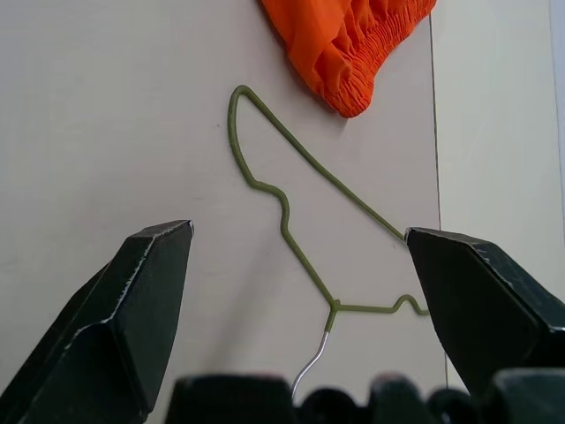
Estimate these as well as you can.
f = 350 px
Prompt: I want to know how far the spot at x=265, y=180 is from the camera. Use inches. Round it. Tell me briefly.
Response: About 7 inches from the camera.

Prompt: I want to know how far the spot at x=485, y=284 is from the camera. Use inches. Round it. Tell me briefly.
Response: About 3 inches from the camera.

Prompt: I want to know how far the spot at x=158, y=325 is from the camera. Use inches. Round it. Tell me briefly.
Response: About 3 inches from the camera.

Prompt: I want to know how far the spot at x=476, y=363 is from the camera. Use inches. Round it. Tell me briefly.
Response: About 3 inches from the camera.

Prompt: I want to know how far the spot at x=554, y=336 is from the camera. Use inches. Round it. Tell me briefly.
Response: About 2 inches from the camera.

